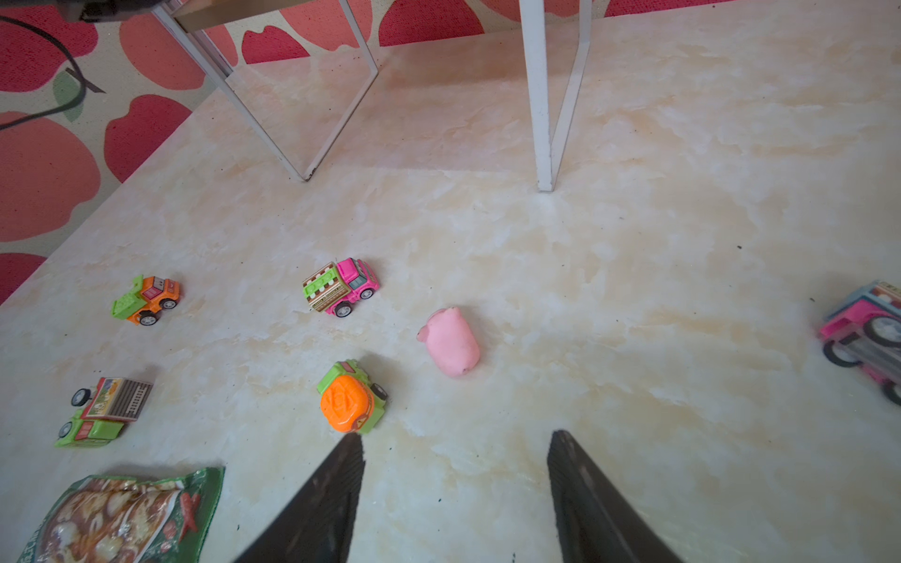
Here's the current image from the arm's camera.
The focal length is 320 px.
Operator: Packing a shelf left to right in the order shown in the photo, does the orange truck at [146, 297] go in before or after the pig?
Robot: Before
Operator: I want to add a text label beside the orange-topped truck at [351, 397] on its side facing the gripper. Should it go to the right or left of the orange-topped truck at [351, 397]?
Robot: Right
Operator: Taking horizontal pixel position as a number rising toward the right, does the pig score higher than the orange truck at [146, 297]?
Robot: Yes
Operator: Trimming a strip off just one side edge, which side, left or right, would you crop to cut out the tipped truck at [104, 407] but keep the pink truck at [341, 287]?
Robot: Left
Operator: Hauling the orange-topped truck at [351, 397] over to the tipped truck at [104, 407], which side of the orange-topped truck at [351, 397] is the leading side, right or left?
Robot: Left
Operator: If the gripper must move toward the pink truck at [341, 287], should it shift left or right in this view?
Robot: Left
